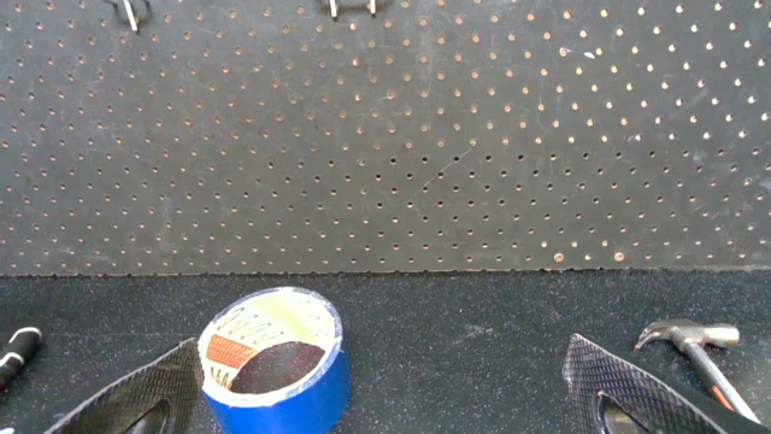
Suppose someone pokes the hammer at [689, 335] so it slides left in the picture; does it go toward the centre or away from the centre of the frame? Toward the centre.
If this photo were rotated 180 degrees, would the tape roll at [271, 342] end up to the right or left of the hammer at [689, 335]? Right.
